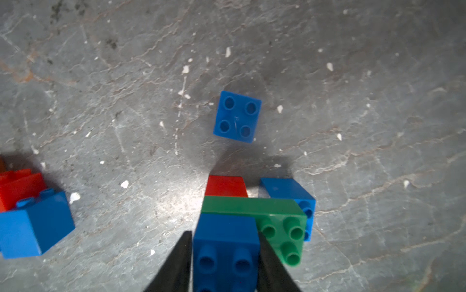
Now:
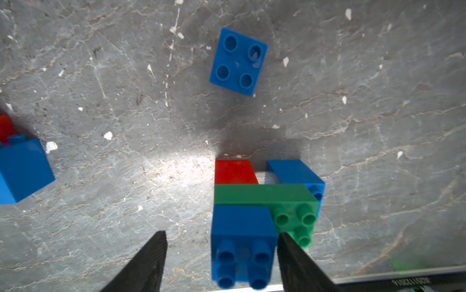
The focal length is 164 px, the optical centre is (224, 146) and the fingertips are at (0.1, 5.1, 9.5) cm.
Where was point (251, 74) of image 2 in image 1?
[249, 126]
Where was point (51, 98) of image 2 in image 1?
[78, 155]
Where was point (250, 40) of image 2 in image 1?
[246, 98]
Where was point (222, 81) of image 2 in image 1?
[224, 133]
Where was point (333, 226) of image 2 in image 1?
[351, 263]
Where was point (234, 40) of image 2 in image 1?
[232, 100]
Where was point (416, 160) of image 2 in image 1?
[425, 188]
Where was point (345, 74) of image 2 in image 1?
[336, 115]
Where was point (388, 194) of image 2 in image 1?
[404, 224]
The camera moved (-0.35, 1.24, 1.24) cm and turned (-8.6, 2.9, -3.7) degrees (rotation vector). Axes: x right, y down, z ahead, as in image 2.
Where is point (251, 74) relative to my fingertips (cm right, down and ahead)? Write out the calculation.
In image 1: (249, 126)
Lens distortion: small, but non-square pixels can throw off triangulation
Estimated depth ≈ 10.9 cm
Right of the camera ≈ 1.8 cm
Down from the camera ≈ -4.5 cm
From the fingertips = (right, down, depth) - fingertips = (1.8, -4.5, 10.9) - (0.1, 5.1, 9.5) = (1.7, -9.6, 1.4) cm
Between the fingers? no
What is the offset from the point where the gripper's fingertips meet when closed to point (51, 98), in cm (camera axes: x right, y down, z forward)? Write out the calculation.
In image 1: (78, 155)
Lens distortion: small, but non-square pixels can throw off triangulation
Estimated depth ≈ 12.9 cm
Right of the camera ≈ -13.7 cm
Down from the camera ≈ -3.5 cm
From the fingertips = (right, down, depth) - fingertips = (-13.7, -3.5, 12.9) - (0.1, 5.1, 9.5) = (-13.8, -8.6, 3.4) cm
Between the fingers? no
